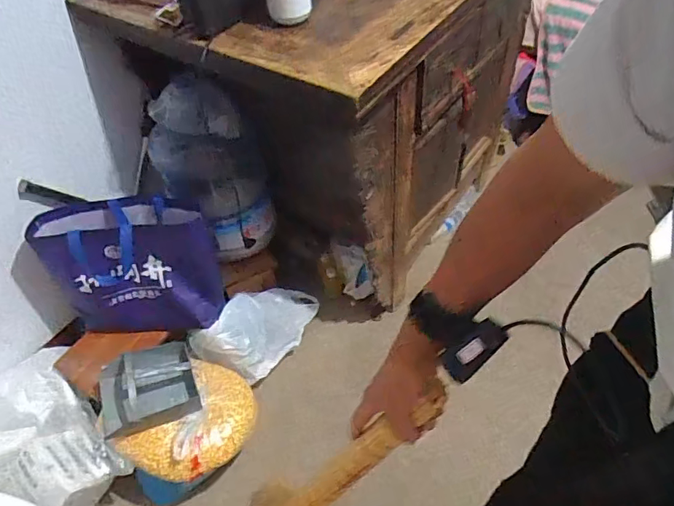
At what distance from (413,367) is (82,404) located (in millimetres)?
927

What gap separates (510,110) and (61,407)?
1543 mm

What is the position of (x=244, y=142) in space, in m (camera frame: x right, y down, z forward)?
(-0.209, -0.249, 1.106)

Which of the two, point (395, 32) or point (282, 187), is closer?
point (395, 32)

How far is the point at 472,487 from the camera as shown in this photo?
1077 mm

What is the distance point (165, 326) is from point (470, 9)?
3.193 ft

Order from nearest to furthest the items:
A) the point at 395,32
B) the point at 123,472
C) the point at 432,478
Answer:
the point at 395,32
the point at 123,472
the point at 432,478

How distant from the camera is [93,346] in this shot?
113.6cm

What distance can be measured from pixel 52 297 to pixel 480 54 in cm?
116.9

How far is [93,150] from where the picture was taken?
3.696 ft

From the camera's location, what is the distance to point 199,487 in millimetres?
1126

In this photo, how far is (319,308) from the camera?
1.380 metres

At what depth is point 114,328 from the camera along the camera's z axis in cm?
118.1

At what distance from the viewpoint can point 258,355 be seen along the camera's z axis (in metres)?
1.202

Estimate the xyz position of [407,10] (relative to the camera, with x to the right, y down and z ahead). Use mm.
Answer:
(128, -435, 874)

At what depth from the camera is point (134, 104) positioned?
109.6cm

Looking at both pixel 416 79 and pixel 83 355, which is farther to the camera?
pixel 83 355

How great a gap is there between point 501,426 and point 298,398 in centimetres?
51.3

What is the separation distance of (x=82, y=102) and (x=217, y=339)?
1.938 ft

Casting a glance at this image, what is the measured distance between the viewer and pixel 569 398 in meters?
0.590

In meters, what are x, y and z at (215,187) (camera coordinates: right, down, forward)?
(-0.282, -0.152, 1.136)

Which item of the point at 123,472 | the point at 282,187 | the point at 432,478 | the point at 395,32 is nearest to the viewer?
the point at 395,32

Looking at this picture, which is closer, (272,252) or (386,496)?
(386,496)
